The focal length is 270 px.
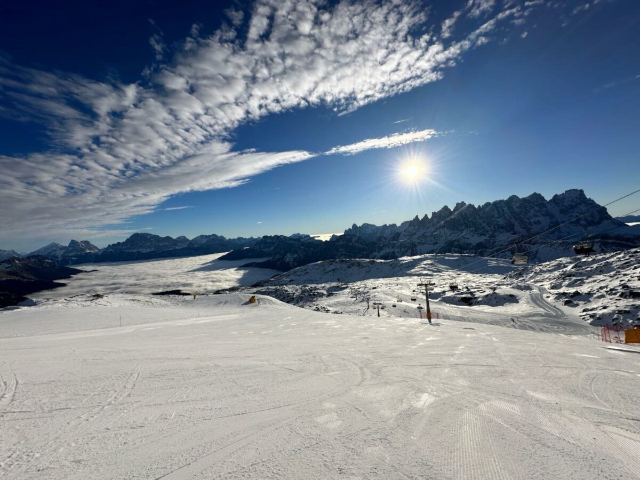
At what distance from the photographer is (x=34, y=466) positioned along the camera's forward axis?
482 centimetres

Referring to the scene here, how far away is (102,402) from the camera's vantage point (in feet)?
24.2

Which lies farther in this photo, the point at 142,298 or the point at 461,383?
the point at 142,298

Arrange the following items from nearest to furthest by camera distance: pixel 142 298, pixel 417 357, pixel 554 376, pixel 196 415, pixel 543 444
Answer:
pixel 543 444 → pixel 196 415 → pixel 554 376 → pixel 417 357 → pixel 142 298

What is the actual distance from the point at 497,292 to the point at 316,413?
82.6 meters

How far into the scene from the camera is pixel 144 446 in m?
5.40

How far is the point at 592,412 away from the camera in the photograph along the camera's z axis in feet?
22.0

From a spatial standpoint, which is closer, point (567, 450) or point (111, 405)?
point (567, 450)

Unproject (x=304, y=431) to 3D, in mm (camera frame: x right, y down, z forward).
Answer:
(-337, 4245, 5922)

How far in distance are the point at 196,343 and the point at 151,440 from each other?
36.6ft

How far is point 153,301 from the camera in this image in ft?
209

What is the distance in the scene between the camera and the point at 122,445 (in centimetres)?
547

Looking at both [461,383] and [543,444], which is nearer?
[543,444]

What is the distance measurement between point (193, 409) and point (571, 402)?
10.1 meters

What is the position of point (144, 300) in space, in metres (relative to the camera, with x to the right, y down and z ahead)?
(-41.29, 14.22, 62.84)

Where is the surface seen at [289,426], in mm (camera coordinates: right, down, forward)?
(-707, 4296, 6164)

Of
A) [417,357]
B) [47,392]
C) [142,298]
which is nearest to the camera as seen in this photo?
[47,392]

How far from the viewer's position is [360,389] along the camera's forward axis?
8438mm

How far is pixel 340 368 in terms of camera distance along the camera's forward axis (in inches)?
417

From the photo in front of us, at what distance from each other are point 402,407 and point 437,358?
5744 mm

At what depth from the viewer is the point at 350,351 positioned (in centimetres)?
1348

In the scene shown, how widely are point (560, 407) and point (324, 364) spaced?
7.42 m

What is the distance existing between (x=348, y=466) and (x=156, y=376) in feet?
25.8
